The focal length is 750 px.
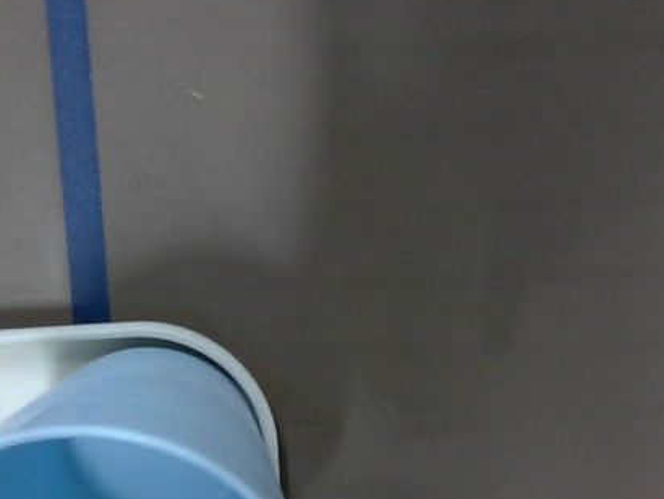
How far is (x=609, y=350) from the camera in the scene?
20.9cm

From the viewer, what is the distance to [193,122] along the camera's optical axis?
0.188 meters

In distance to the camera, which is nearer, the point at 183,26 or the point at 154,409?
the point at 154,409

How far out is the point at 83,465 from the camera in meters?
0.195

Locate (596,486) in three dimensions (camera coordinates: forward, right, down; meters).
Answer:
(0.215, 0.074, 0.067)

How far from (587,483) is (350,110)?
0.123m

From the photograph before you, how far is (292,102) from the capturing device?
0.622 feet

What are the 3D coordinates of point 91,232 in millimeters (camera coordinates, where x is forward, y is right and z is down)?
(189, -62, -4)

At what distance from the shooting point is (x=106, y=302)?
192 mm

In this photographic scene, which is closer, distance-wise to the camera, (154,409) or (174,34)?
(154,409)

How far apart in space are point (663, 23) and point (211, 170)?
119mm

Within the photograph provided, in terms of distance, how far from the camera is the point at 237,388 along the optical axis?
19.6cm

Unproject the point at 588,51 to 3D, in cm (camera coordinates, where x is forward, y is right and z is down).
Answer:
(19.6, 6.4, -5.0)

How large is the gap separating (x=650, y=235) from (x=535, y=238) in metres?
0.031

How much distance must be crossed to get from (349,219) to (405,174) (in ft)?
0.061

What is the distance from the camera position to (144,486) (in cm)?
19.9

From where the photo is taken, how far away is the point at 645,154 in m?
0.201

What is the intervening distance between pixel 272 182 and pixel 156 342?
0.051 m

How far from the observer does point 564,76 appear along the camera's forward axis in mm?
196

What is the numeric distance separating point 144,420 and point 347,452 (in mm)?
94
